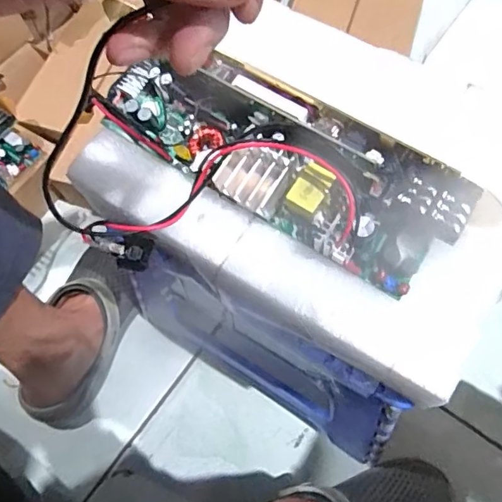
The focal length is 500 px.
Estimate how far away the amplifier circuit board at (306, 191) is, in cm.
31.8
